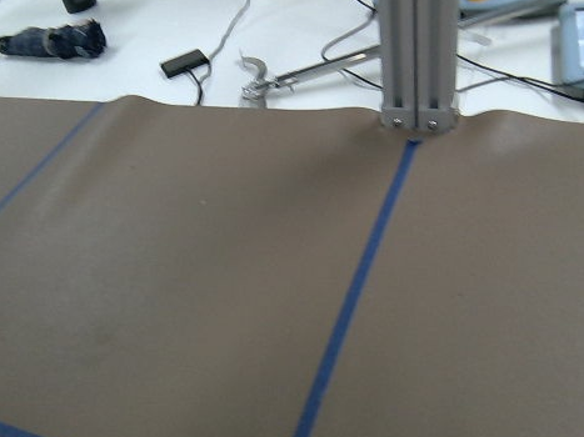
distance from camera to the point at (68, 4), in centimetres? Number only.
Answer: 125.3
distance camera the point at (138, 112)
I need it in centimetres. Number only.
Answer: 67.6
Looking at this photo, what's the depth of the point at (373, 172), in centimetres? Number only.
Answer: 51.8
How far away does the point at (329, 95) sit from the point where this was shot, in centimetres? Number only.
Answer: 81.4
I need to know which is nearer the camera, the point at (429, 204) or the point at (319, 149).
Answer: point at (429, 204)
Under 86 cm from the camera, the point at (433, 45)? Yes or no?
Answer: Yes
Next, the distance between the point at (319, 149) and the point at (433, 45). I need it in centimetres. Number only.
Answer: 13.8
